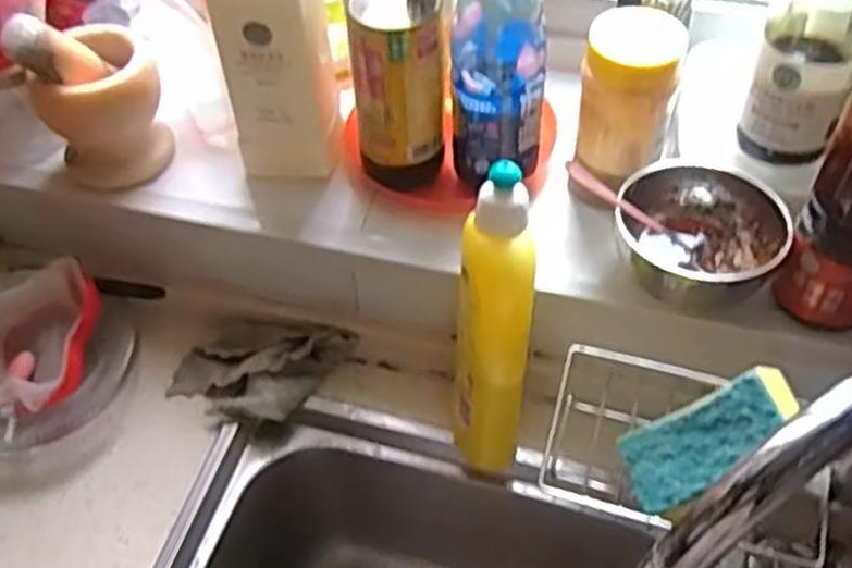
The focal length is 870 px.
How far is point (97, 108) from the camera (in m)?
0.70
